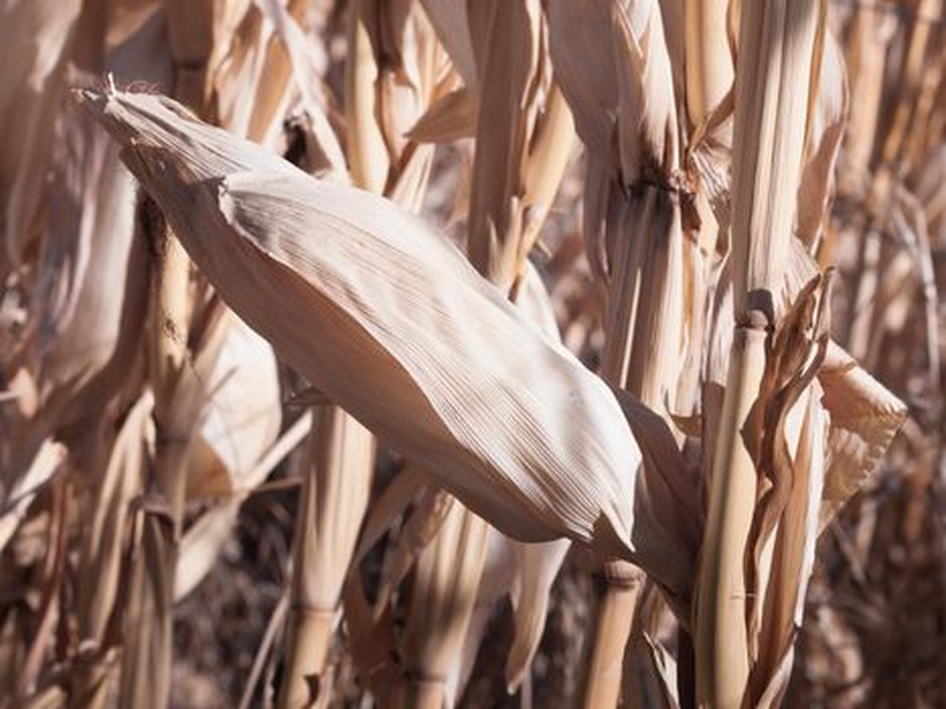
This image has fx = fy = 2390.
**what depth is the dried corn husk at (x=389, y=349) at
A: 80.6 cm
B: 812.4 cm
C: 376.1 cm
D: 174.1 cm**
A

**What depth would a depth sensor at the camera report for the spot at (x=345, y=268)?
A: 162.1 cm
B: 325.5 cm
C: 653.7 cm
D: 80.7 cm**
D

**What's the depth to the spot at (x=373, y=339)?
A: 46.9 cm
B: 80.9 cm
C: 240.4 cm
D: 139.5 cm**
B

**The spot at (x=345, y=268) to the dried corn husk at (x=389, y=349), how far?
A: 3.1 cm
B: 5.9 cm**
A

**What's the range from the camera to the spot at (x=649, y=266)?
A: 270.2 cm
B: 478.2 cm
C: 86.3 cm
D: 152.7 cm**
C

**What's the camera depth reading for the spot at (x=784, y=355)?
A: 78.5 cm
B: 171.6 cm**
A

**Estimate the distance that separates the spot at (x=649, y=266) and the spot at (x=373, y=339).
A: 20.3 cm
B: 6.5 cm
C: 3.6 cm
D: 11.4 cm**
D

